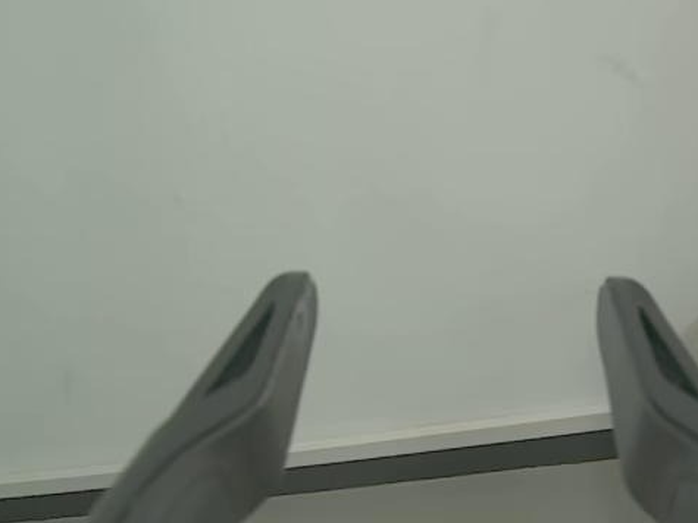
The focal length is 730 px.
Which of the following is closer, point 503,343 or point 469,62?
point 469,62

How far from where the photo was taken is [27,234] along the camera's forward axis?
2.552ft

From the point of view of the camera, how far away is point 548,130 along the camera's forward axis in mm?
626

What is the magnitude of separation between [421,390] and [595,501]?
0.219 m

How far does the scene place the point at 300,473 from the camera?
2.787 feet

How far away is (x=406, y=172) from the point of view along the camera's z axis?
671 millimetres

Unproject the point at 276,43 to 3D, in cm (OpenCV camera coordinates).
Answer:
(-6.2, -19.2, 64.4)

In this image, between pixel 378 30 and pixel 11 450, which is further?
pixel 11 450

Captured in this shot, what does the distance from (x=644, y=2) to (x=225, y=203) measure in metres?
0.426

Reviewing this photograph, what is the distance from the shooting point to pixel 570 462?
2.552ft

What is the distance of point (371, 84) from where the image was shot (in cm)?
64.2

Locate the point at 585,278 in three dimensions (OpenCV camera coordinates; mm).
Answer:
(232, 17, 683)

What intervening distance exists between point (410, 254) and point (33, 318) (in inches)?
16.39

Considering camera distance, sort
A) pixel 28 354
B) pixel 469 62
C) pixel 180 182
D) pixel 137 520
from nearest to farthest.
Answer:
pixel 137 520, pixel 469 62, pixel 180 182, pixel 28 354

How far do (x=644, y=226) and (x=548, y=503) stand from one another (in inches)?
12.35

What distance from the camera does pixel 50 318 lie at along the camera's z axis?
2.692 ft

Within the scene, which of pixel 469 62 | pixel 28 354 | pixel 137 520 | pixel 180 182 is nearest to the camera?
pixel 137 520

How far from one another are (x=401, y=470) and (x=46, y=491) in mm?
431

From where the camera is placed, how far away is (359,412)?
80.7 cm

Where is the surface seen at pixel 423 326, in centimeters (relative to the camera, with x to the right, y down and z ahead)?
(7.7, 6.8, 74.2)

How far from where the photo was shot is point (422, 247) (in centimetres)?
70.2

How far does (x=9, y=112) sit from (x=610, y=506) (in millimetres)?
705
